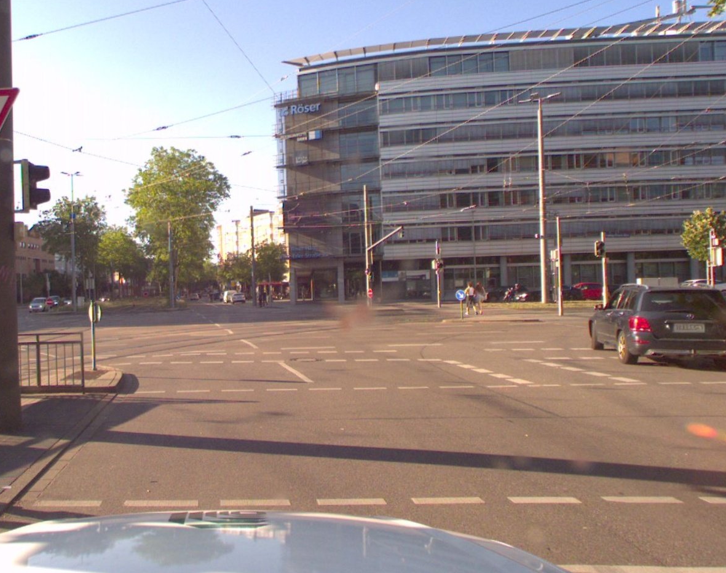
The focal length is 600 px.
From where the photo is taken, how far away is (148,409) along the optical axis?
753cm

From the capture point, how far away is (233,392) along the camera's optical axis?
9034 millimetres

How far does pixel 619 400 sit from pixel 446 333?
11889 mm

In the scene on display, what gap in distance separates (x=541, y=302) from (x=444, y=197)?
20127 mm

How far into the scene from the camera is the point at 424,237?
62116 millimetres

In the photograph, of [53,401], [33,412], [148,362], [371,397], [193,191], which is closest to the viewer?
[33,412]

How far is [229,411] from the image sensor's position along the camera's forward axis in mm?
7626

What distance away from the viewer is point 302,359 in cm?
1384

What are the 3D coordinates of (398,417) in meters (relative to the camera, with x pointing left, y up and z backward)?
(-0.34, -1.57, -7.61)

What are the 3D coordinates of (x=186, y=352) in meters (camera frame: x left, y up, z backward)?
(4.73, -1.74, -15.30)

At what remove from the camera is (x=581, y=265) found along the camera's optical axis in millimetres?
65721

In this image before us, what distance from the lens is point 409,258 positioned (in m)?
62.1

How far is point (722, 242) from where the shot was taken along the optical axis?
44.0m

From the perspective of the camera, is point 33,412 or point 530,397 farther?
point 530,397

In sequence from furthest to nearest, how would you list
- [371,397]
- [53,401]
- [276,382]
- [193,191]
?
[193,191] > [276,382] > [371,397] > [53,401]

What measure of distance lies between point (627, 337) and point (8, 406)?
38.8ft

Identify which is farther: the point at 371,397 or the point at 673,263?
the point at 673,263

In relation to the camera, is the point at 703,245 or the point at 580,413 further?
the point at 703,245

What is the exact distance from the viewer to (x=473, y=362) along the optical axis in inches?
534

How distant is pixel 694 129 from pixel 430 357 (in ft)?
202

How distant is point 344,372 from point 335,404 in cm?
338

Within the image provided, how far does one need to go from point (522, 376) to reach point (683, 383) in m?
2.23

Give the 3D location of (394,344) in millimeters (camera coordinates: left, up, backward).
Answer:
(-707, -1591, -17469)
